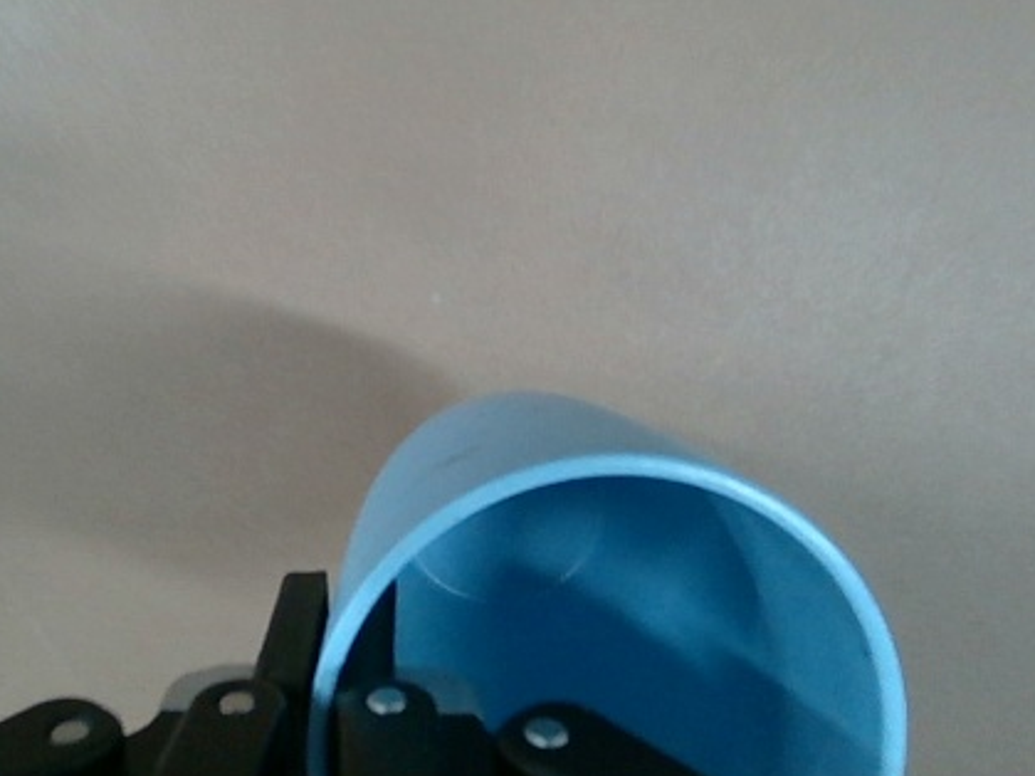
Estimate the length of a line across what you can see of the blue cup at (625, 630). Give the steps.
Physical span ≈ 7.4 cm
Endpoints: (330, 629), (888, 632)
Apparent span = √((888 - 330)² + (632 - 629)²) = 558 px
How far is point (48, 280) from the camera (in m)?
0.256
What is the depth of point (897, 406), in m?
0.265
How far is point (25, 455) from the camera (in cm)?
26.0
